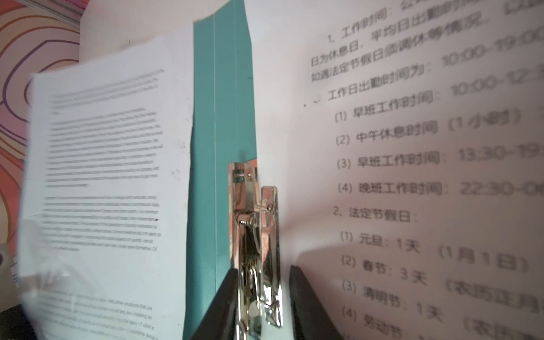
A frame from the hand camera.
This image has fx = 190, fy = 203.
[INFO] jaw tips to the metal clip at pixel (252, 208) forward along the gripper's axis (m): 0.029
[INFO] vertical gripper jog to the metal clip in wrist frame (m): up 0.018
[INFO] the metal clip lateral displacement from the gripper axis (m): left 0.004
